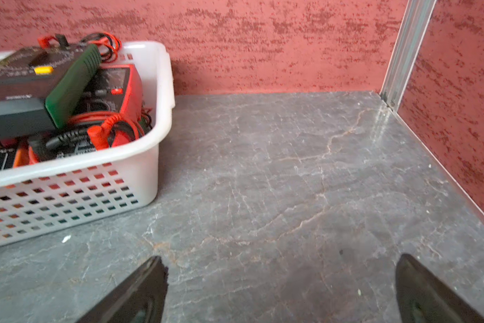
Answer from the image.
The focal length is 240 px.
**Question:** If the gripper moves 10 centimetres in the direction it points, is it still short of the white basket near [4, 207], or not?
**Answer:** No

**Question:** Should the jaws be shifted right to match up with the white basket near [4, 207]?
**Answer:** No

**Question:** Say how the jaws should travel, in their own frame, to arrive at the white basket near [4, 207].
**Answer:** Left by 22.2 centimetres, down by 4.6 centimetres, forward by 8.2 centimetres

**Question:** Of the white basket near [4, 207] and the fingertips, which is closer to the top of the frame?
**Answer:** The white basket near [4, 207]

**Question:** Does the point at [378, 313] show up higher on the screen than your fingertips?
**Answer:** No

